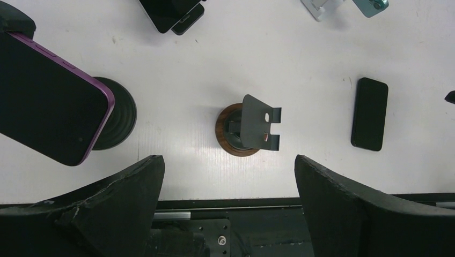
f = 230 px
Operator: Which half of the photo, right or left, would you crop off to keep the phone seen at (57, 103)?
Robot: Right.
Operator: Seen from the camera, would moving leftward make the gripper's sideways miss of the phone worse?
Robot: No.
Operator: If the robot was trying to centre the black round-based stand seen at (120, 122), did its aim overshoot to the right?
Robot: Yes.
